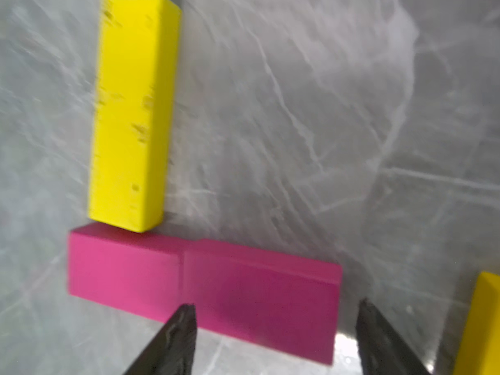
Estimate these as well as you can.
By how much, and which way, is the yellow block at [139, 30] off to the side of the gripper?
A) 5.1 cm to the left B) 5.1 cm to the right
A)
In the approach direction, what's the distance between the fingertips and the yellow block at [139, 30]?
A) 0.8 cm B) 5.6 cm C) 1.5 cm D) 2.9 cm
B)
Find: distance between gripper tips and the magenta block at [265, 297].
0.7 cm
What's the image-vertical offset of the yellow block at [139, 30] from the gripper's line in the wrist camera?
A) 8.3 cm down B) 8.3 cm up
B)
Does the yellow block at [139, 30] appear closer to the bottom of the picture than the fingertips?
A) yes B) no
B)
